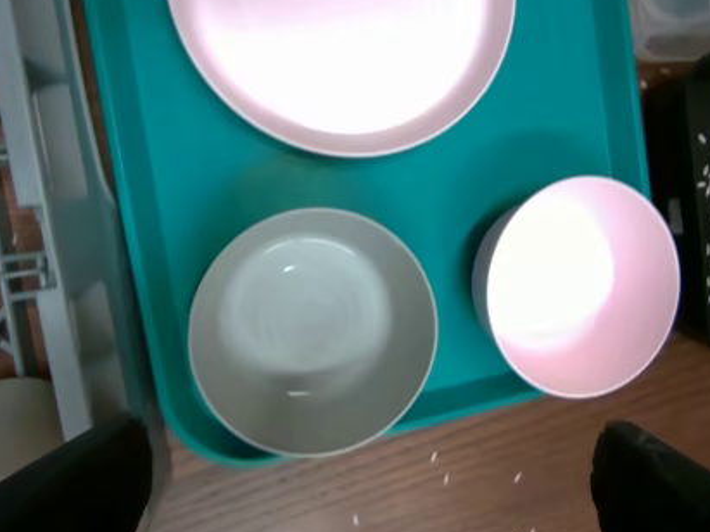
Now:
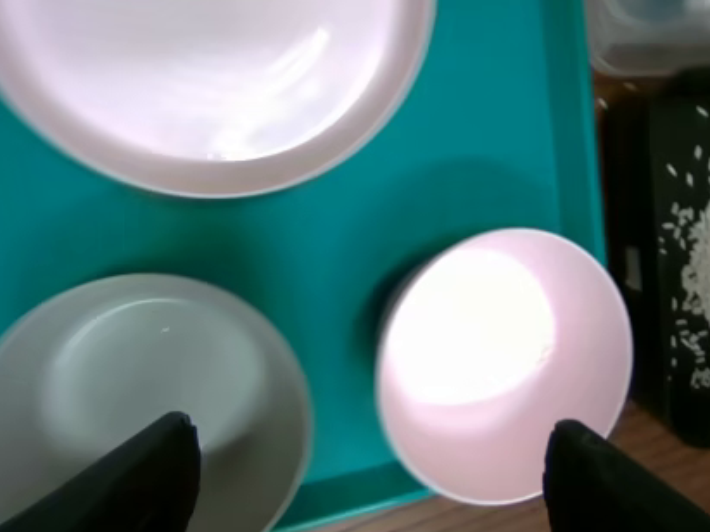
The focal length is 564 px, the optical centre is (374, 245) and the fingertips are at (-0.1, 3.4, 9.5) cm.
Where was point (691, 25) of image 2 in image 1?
out of view
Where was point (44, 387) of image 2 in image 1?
[223, 308]
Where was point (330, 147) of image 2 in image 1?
[438, 118]
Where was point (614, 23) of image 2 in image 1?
[651, 19]
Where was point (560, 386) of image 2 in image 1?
[620, 317]
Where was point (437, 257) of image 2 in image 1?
[521, 205]
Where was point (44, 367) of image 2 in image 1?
[225, 289]
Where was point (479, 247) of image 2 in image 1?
[555, 196]
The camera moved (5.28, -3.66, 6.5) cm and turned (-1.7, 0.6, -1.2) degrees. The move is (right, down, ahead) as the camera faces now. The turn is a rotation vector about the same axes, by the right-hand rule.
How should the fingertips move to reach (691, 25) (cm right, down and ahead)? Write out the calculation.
Same point in image 1: out of view, so can't triangulate
Estimated depth ≈ 26.0 cm
Right of the camera ≈ 14.8 cm
Down from the camera ≈ -10.3 cm
Offset = (right, down, depth) − fingertips = (14.8, -10.3, 26.0) − (-0.1, 3.4, 9.5) = (14.9, -13.7, 16.5) cm
Between the fingers? no
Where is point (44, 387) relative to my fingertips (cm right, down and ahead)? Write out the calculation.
Same point in image 1: (223, 308)
Lens distortion: small
With the camera's turn undone = (223, 308) rotated by (1.7, -0.6, 1.2) degrees = (216, 288)
Disparity in x = 216 − 44 = 172 px
Pixels from centre = 216 − 374 = -158 px
Depth = (focal length × move right − pixels from centre × move ahead) ÷ disparity = (564 × 5.28 − (-158) × 6.5) ÷ 172 = (2977.92 − (-1027)) ÷ 172 = 4004.92 ÷ 172 = 23.3 cm
Right of the camera ≈ -13.8 cm
Down from the camera ≈ 6.0 cm
Offset = (right, down, depth) − fingertips = (-13.8, 6.0, 23.3) − (-0.1, 3.4, 9.5) = (-13.7, 2.6, 13.8) cm
Between the fingers? no
